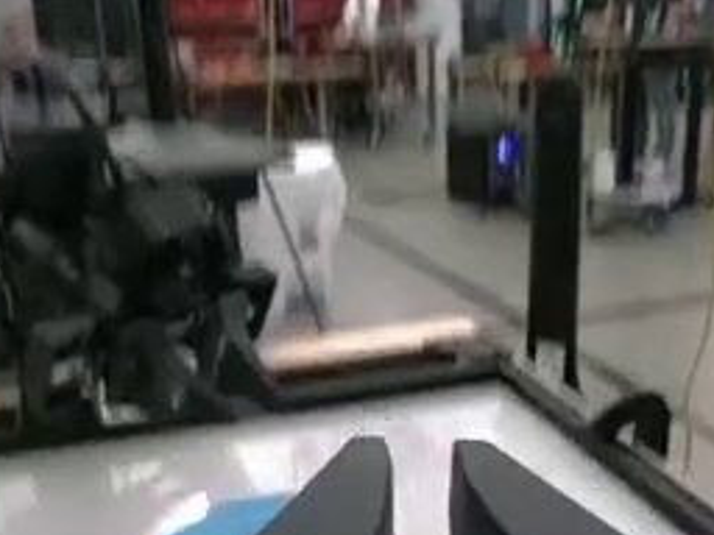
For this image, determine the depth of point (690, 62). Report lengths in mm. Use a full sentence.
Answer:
In camera coordinates, point (690, 62) has a depth of 4145mm.
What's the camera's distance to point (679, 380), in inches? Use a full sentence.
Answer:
Point (679, 380) lies at roughly 105.3in from the camera.
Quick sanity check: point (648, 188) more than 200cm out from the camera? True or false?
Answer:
true
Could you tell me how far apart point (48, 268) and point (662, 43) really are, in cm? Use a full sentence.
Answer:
As the crow flies, point (48, 268) to point (662, 43) is 404.2cm.
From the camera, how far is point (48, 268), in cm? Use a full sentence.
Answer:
From the viewpoint of this photo, point (48, 268) is 54.8cm away.
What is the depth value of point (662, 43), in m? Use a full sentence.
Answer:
Along the camera's viewing axis, point (662, 43) is 4.150m out.
